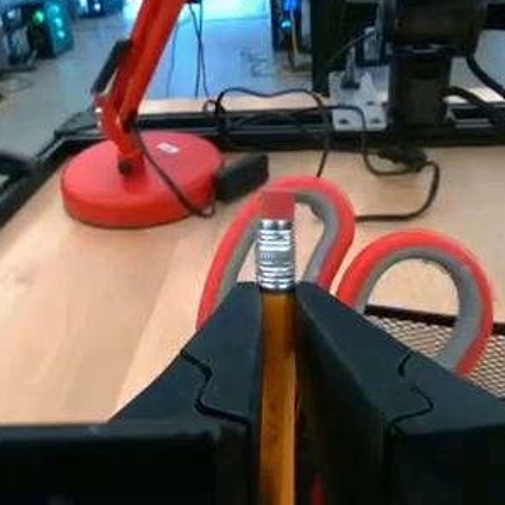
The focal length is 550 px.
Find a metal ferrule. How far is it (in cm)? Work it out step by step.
Position in the image: (277, 227)
Edges: (275, 221), (275, 290)
Apparent span = 290 - 221 = 69 px
Real span ≈ 1.3 cm
Distance from the camera = focal length · real span / apparent span = 550 · 1.3 / 69 = 10.4 cm
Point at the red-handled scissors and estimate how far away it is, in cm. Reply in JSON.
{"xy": [405, 244], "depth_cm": 12.3}
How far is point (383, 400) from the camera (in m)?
0.063
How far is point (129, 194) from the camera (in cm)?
43.6
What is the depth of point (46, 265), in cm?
40.2
